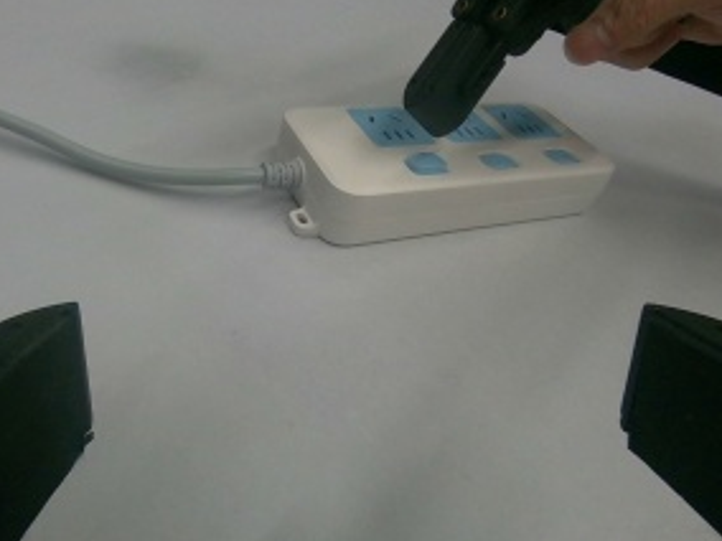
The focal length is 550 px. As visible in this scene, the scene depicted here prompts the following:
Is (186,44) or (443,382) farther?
(186,44)

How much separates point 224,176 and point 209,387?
0.337 feet

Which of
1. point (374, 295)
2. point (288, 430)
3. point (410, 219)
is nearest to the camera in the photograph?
point (288, 430)

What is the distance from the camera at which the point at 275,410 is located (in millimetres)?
175

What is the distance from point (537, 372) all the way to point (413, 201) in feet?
0.280

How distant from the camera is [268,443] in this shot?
166mm

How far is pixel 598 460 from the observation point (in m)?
0.194

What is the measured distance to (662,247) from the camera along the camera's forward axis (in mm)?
308

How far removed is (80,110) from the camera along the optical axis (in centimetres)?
27.0

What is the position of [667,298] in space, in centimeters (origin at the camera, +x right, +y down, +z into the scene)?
(14.4, 1.3, 27.5)

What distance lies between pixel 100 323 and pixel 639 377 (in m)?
0.161

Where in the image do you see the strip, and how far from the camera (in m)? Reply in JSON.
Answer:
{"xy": [438, 191], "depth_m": 0.244}

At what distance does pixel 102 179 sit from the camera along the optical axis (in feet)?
0.773

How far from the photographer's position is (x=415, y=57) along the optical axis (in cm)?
42.5

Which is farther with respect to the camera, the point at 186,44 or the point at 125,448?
the point at 186,44

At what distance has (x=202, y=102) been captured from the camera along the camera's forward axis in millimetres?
304

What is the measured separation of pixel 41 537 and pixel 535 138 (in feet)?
0.911

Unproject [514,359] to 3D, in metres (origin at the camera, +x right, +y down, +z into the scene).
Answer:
(0.059, 0.034, 0.219)
